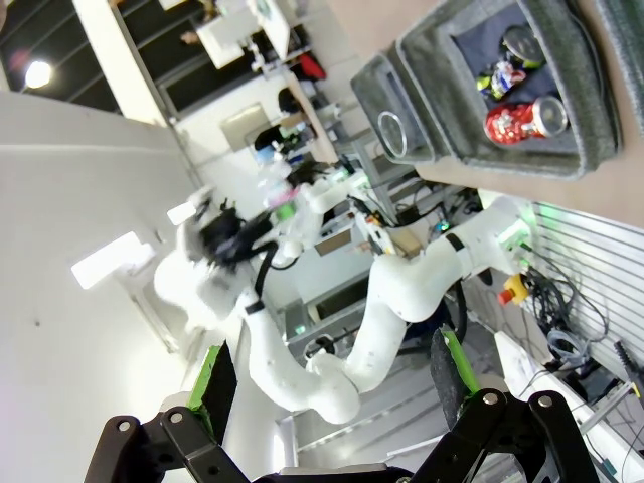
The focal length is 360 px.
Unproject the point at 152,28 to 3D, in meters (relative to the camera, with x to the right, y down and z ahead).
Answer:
(-2.865, -3.780, 5.015)

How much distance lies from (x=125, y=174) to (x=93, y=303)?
1864mm

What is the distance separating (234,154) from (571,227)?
557.9cm

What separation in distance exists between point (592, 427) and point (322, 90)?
4.923 metres

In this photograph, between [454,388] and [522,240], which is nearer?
[454,388]

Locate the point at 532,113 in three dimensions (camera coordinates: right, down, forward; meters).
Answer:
(0.235, -0.151, 0.340)

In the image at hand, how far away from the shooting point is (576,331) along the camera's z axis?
748 mm

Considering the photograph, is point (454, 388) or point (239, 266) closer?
point (454, 388)

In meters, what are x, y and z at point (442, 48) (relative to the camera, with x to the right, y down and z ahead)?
(0.186, -0.307, 0.482)

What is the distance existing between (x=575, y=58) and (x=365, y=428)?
12.408 feet

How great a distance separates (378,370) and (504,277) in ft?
8.454

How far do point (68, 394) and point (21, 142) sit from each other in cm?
179.8

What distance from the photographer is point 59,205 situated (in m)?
2.165

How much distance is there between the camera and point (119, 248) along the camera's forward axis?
266.3 cm

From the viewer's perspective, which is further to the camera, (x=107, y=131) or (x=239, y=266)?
(x=107, y=131)

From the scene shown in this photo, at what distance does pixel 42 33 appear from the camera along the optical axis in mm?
4152

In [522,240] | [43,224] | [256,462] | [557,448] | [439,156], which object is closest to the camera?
[557,448]

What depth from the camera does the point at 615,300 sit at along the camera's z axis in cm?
56.3

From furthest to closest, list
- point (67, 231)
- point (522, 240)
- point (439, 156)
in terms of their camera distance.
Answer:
point (67, 231) > point (522, 240) > point (439, 156)

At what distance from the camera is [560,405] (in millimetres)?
82

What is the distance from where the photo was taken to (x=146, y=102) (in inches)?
203.81

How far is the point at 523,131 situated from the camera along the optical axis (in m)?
0.372

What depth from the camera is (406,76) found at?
0.551 meters
